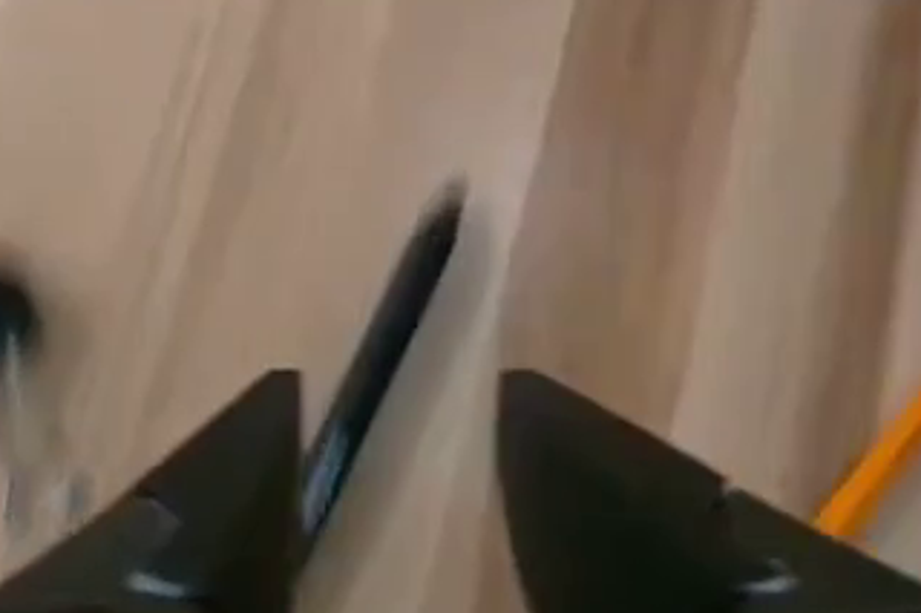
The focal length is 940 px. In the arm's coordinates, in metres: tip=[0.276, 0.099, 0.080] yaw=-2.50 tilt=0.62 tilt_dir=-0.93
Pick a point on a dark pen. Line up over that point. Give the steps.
Dark pen: at (375, 346)
Where the gripper would land: (381, 463)
Gap right in the image ≈ -0.001 m
Gap up in the image ≈ 0.026 m
Image right, in the arm's axes = (cos(yaw), sin(yaw)) = (cos(-2.50), sin(-2.50)) = (-0.801, -0.598)
Image up, in the arm's axes = (-sin(yaw), cos(yaw)) = (0.598, -0.801)
Move = gap right · image right + gap up · image up = -0.001 · (-0.801, -0.598) + 0.026 · (0.598, -0.801) = (0.016, -0.020) m
New position = tip + move = (0.276, 0.099) + (0.016, -0.020) = (0.292, 0.079) m
Length of the move = √(0.016² + (-0.020)²) = 0.026 m
Lined up already (within 0.02 m)? 0.026 ≥ 0.02, so no
